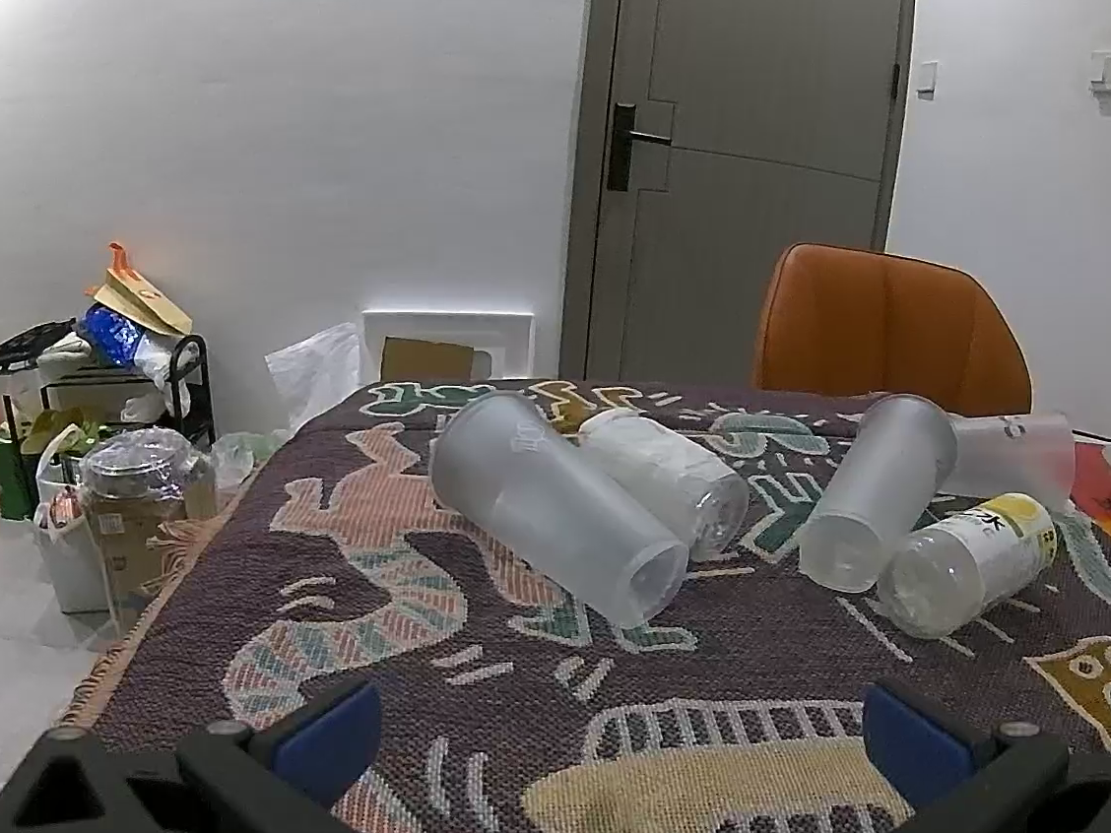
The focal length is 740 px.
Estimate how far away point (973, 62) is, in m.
1.349
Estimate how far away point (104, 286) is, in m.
1.507
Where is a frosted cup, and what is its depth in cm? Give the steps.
Position in the image: (498, 468)
Endpoints: (449, 420), (658, 611)
Size in pixels = √((658 − 449)² + (611 − 420)²) = 283 px
Actual size ≈ 16.1 cm
Distance = focal length × actual size / size in pixels = 740 × 16.1 / 283 = 42.1 cm
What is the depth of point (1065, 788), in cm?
7.7
